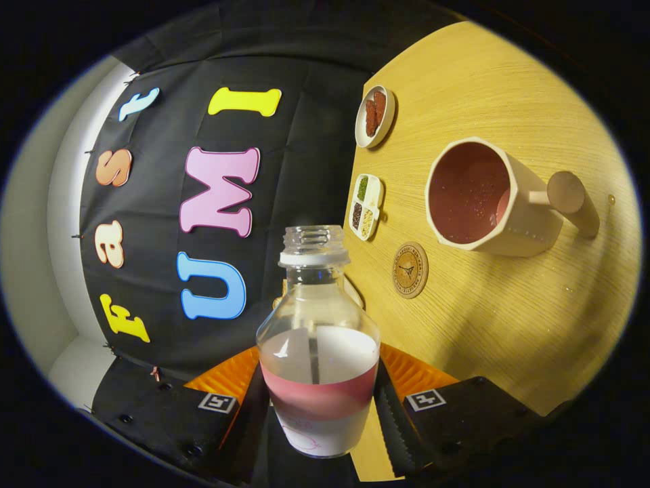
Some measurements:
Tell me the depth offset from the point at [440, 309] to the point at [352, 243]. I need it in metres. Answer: In this image, the point at [352, 243] is behind the point at [440, 309] by roughly 0.388 m.
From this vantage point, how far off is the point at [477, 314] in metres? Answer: The camera is separated from the point at [477, 314] by 0.208 m.
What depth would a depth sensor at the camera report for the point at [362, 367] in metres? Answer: The estimated depth of the point at [362, 367] from the camera is 0.088 m.
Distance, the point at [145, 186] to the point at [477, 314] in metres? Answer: The distance separating the point at [145, 186] and the point at [477, 314] is roughly 1.047 m.
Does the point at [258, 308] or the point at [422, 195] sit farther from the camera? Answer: Of the point at [258, 308] and the point at [422, 195], the camera is farther from the point at [258, 308].
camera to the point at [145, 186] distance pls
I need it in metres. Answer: In camera coordinates, the point at [145, 186] has a depth of 0.633 m.
